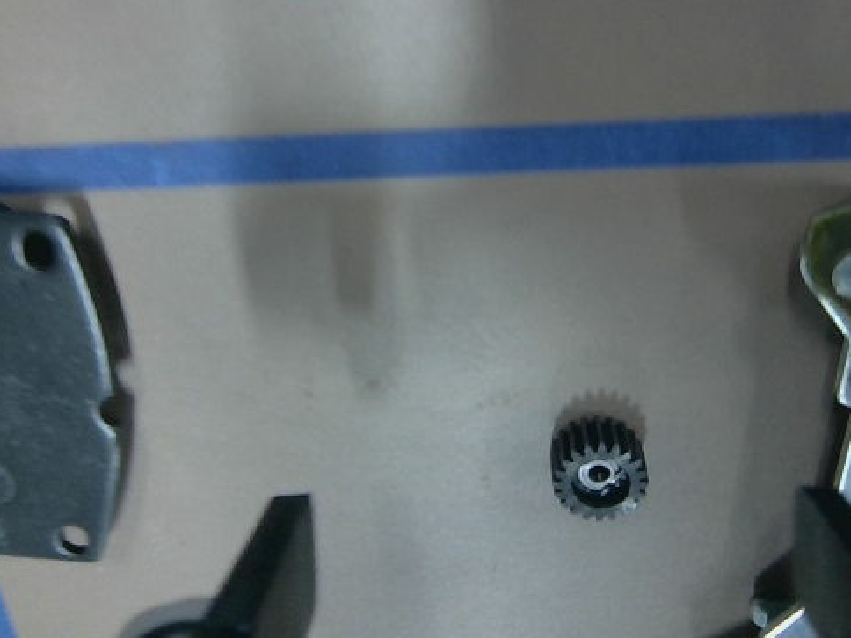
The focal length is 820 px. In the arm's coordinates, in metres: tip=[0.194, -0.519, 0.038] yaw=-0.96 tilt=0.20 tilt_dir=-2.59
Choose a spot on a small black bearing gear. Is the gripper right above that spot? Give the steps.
Small black bearing gear: at (600, 478)
Where the gripper would land: (542, 431)
Offset right in the image ≈ 0.013 m
Offset up in the image ≈ -0.009 m
Image right, in the arm's axes = (cos(yaw), sin(yaw)) = (cos(-0.96), sin(-0.96)) = (0.574, -0.819)
Image up, in the arm's axes = (-sin(yaw), cos(yaw)) = (0.819, 0.574)
Move = offset right × image right + offset up × image up = 0.013 × (0.574, -0.819) + (-0.009) × (0.819, 0.574) = (0.000, -0.016) m
New position = tip + move = (0.194, -0.519) + (0.000, -0.016) = (0.194, -0.535) m
Length of the move = √(0.000² + (-0.016)²) = 0.016 m
Lined up (within 0.02 m)? 0.016 < 0.02, so yes
